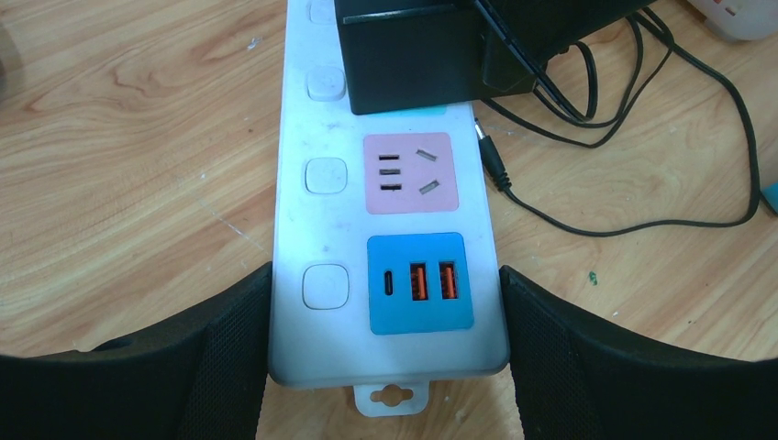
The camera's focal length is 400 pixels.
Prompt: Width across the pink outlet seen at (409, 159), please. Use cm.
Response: 3.3 cm

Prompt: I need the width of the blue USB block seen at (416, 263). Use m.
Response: 0.034 m

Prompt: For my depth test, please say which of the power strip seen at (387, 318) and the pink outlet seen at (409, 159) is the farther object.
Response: the pink outlet

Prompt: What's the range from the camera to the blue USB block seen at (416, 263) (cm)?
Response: 13.5 cm

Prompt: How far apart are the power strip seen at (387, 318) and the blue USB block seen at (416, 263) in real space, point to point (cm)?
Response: 2.1 cm

